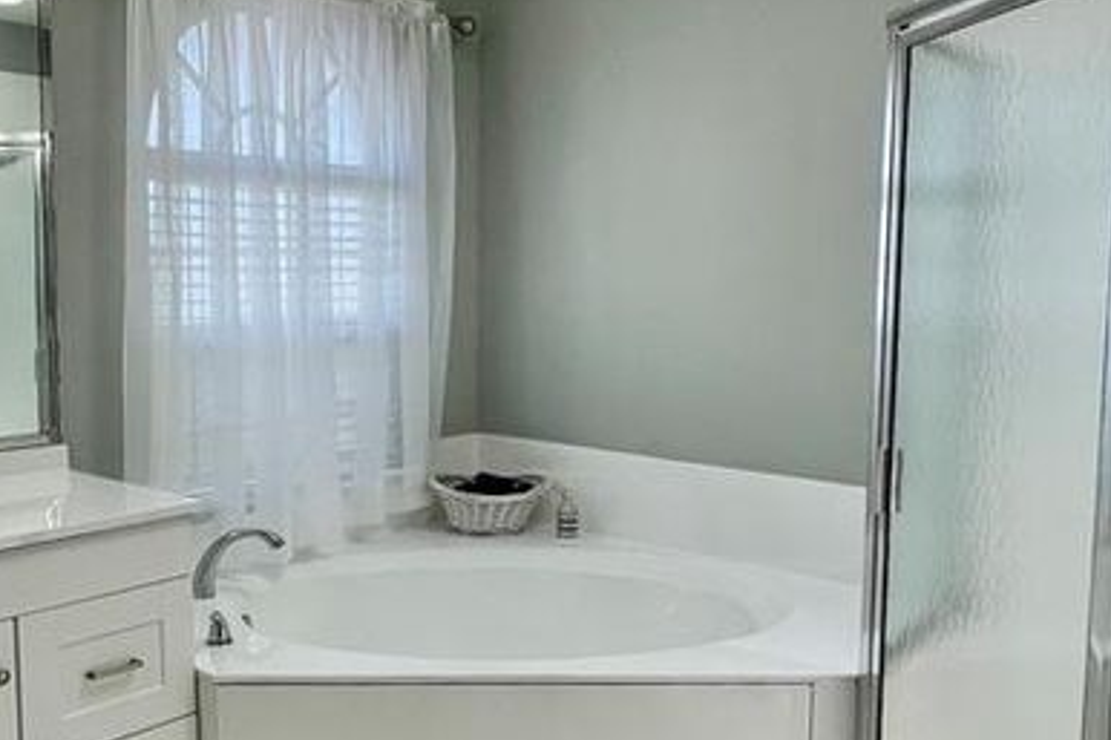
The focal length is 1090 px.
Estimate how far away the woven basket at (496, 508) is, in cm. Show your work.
Edges: (433, 499), (547, 499)
True size ≈ 34.0 cm
Apparent size = 547 - 433 = 114 px
Depth = focal length · true size / apparent size = 1090 · 34.0 / 114 = 325.1 cm
